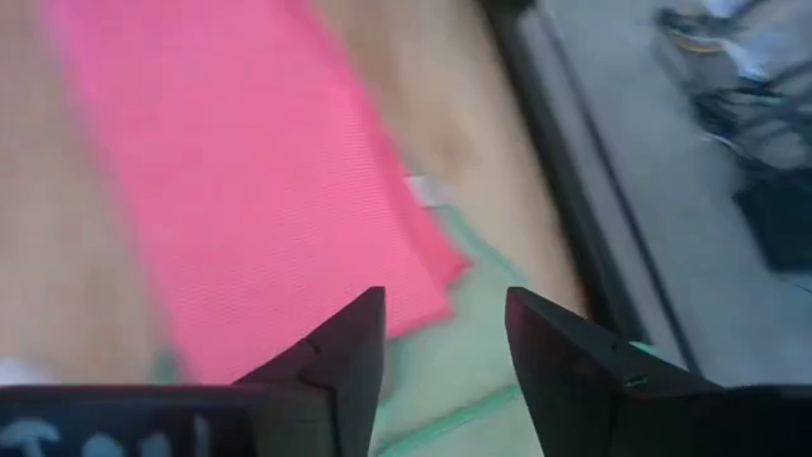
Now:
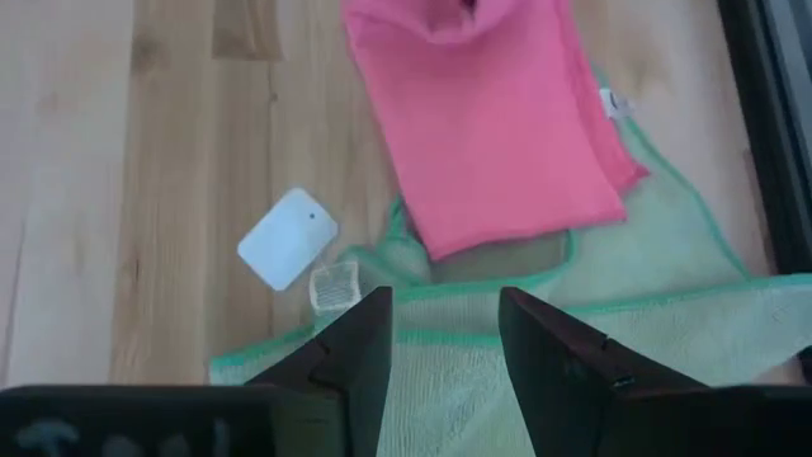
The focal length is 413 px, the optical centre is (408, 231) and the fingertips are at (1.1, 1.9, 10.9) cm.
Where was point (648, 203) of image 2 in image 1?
[475, 294]
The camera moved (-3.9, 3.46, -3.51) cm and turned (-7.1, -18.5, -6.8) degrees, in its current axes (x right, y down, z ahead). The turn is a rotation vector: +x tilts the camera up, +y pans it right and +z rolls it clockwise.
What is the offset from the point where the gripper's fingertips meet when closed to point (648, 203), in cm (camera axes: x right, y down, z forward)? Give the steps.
In image 1: (475, 294)
Lens distortion: small
With the camera's turn undone = (475, 294) rotated by (7.1, 18.5, 6.8) degrees = (617, 263)
Shift in y = 263 - 203 = 60 px
Pixels from centre = 263 - 231 = 32 px
Depth = (focal length * move down - pixels from centre * move ahead) / shift = (413 * 3.46 - 32 * (-3.51)) / 60 = (1428.98 - (-112.32)) / 60 = 1541.3 / 60 = 25.7 cm
Right of the camera ~ 15.1 cm
Down from the camera ~ -1.7 cm
Offset = (right, down, depth) - fingertips = (15.1, -1.7, 25.7) - (1.1, 1.9, 10.9) = (14.0, -3.6, 14.8) cm
Would the fingertips close on that exact spot? no
